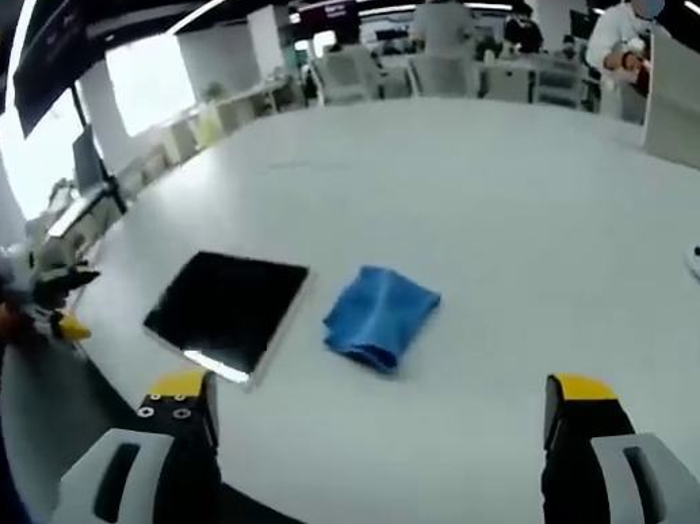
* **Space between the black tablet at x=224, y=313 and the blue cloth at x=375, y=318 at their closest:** 50 mm
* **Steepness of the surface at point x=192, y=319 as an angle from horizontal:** 1 deg
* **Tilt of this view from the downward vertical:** 48 deg
